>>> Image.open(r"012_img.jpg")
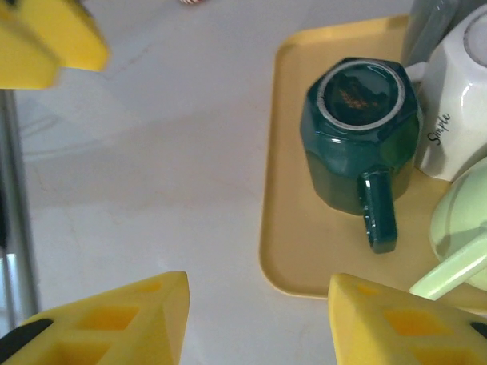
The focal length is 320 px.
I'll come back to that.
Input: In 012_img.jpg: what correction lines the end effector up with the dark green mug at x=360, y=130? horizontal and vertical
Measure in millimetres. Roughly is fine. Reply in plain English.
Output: Adjust 55 mm right and 17 mm up.
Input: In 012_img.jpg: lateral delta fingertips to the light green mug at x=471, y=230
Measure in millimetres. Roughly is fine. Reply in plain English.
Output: Probably 113 mm right.
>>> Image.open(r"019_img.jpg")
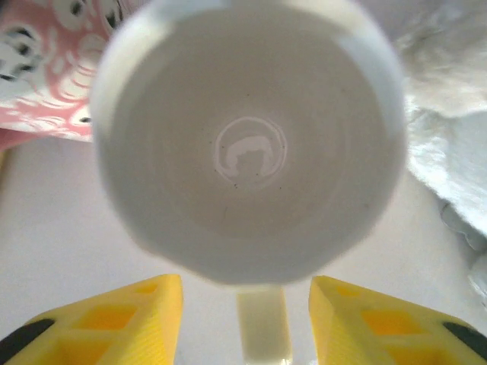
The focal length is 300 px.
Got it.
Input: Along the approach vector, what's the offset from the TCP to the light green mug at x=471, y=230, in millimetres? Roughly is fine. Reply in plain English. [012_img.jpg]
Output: 66 mm from the fingertips.
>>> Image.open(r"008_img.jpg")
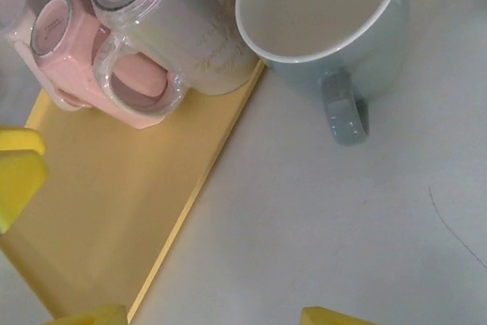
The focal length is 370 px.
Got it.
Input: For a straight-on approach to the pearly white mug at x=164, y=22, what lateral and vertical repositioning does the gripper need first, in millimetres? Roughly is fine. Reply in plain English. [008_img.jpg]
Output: 30 mm left and 63 mm up to line up with the pearly white mug at x=164, y=22.
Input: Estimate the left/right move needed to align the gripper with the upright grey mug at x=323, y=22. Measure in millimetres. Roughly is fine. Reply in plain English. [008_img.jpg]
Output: Probably 54 mm right.
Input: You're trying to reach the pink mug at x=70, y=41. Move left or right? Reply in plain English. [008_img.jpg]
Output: From what I can see, left.
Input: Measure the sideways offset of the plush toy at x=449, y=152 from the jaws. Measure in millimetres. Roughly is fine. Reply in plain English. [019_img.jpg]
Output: Maybe 95 mm right.
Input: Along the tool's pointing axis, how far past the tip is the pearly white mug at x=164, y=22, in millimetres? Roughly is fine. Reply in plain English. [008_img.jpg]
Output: 179 mm or so.
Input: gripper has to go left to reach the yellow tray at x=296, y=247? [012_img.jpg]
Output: no
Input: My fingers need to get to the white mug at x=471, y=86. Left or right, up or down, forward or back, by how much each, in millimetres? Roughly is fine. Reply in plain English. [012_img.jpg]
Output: Roughly 116 mm right, 39 mm up and 105 mm forward.
